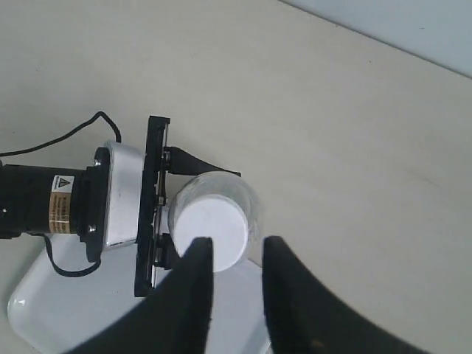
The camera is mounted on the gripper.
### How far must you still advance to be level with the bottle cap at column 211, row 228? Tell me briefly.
About 6.0 centimeters, forward only.

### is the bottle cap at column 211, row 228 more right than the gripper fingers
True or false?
false

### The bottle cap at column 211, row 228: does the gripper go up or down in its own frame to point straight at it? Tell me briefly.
You'd move down.

